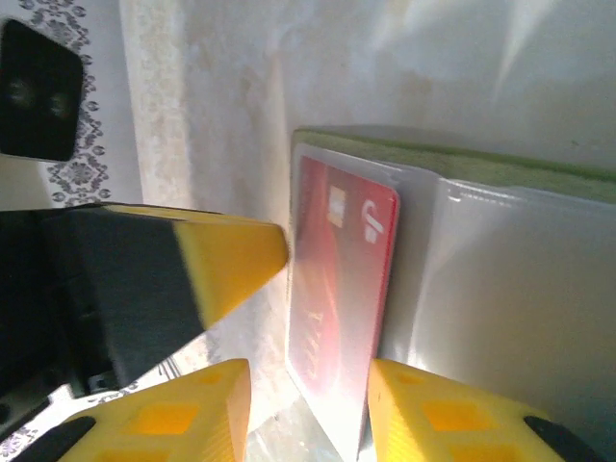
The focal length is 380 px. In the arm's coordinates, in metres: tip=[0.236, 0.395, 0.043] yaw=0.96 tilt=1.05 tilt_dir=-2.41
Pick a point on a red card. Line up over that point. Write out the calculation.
Red card: at (343, 279)
Spot straight below the gripper: (394, 347)
Offset right in the picture ≈ -0.018 m
Offset up in the picture ≈ 0.015 m
Picture right, in the arm's axes = (cos(yaw), sin(yaw)) = (cos(0.96), sin(0.96)) = (0.574, 0.819)
Picture up, in the arm's axes = (-sin(yaw), cos(yaw)) = (-0.819, 0.574)
Move = offset right · picture right + offset up · picture up = -0.018 · (0.574, 0.819) + 0.015 · (-0.819, 0.574) = (-0.023, -0.006) m
Goal = tip + move = (0.236, 0.395) + (-0.023, -0.006) = (0.213, 0.389) m
Length of the move = √((-0.023)² + (-0.006)²) = 0.024 m
Already lined up (within 0.02 m)? 0.024 ≥ 0.02, so no
